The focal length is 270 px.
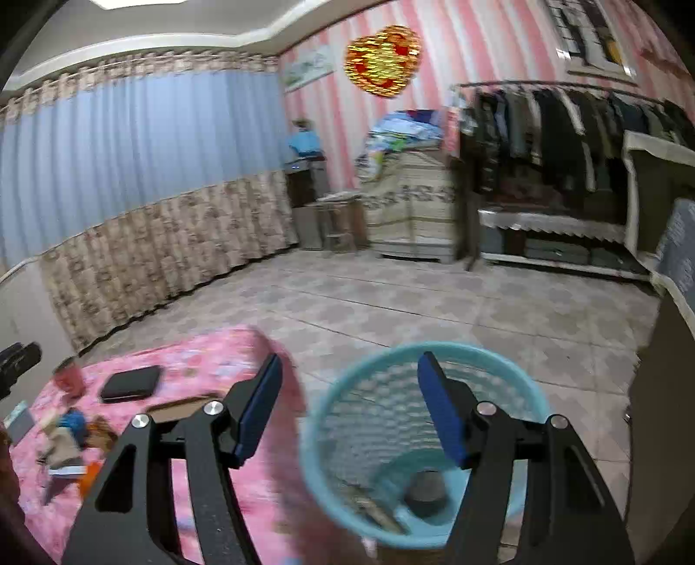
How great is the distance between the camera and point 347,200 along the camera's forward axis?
228.3cm

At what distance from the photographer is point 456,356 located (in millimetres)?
318

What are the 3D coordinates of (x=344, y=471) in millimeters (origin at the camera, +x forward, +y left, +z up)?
(256, 4, -216)

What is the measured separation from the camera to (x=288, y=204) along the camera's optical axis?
9.932 ft

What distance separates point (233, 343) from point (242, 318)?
128.0 centimetres

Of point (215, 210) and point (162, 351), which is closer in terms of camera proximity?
point (162, 351)

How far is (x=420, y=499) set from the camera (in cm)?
28.0

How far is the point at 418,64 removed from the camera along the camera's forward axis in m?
1.71

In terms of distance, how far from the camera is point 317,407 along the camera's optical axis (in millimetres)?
262

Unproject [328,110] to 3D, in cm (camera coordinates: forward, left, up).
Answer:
(245.8, 21.6, 190.2)

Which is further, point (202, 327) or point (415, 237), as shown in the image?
point (415, 237)

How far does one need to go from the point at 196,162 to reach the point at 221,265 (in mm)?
1108

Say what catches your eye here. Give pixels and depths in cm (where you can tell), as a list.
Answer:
- dark cylinder [427,493]: 28.4 cm
- red cup [69,378]
- dark cabinet [664,434]
- flat wrapper [374,508]
- teal waste basket [417,443]: 38.5 cm
- clothes rack [564,126]

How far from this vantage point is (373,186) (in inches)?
79.99

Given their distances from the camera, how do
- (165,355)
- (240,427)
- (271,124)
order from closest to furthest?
(240,427)
(165,355)
(271,124)

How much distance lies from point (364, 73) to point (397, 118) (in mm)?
879

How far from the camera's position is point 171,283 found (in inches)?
84.72

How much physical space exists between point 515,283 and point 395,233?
1.01 m
